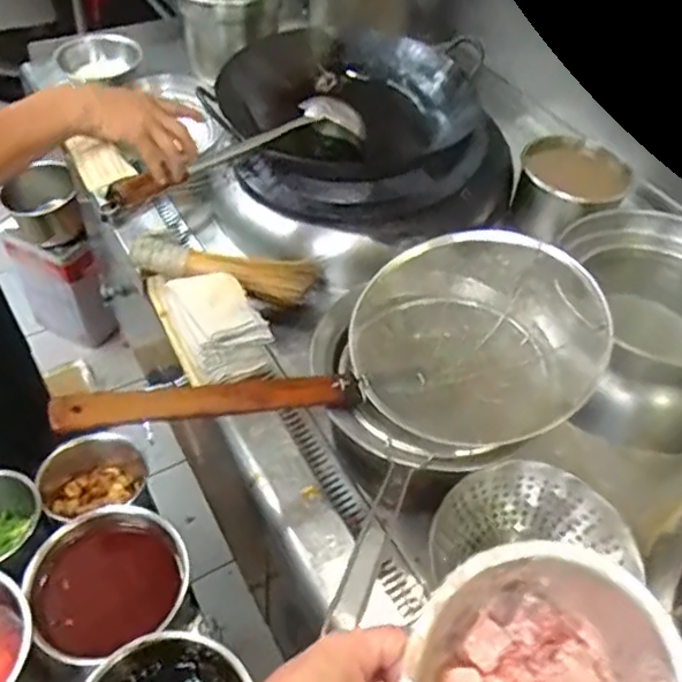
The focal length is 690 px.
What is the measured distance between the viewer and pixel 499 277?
86.2 centimetres

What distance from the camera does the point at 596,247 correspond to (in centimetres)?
105.4

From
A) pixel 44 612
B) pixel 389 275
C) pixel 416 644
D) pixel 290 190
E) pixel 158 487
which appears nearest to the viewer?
pixel 416 644

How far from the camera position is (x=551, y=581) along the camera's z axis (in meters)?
0.441

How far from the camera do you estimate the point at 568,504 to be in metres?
0.816

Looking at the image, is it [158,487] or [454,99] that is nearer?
[454,99]

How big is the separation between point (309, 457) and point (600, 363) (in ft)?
1.287

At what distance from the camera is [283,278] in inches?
39.84

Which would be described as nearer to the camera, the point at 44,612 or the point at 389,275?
the point at 44,612

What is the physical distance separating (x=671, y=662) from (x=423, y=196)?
31.50 inches

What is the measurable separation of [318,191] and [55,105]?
1.440ft

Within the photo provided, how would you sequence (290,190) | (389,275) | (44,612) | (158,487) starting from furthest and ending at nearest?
(158,487) → (290,190) → (389,275) → (44,612)

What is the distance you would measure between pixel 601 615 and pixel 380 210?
0.751 metres

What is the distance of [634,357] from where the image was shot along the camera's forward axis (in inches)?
39.33

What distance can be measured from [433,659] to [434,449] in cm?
33.1

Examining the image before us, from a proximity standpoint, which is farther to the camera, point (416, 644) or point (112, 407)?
point (112, 407)

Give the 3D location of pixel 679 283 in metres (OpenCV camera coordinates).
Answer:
(0.494, -0.083, 1.016)

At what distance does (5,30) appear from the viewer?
2021 mm

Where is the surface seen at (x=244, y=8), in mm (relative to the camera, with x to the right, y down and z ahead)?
(-178, -617, 1289)

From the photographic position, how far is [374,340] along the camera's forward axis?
2.772ft

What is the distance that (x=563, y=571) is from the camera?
43.6cm

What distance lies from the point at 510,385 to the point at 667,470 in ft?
0.994

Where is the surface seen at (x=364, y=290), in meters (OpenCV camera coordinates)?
(0.029, -0.062, 0.854)
